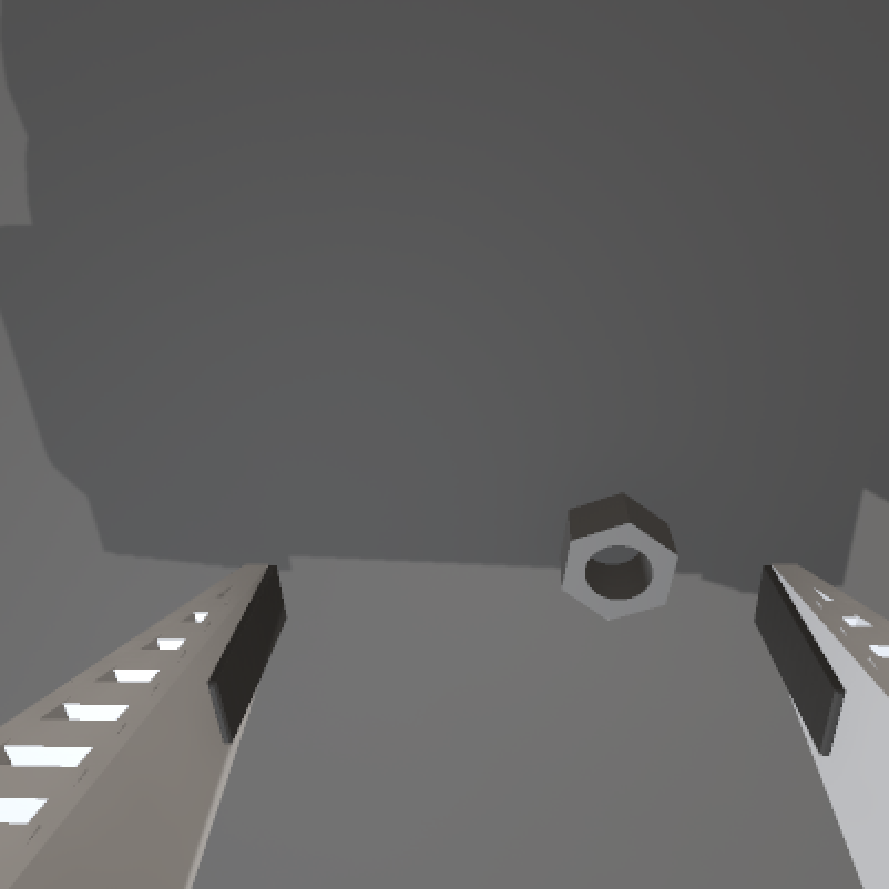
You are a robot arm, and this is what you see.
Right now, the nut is 2 cm from the gripper tips.
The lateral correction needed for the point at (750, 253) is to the right.
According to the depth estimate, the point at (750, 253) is 8 cm from the camera.
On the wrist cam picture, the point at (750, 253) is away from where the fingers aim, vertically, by 5 cm up.
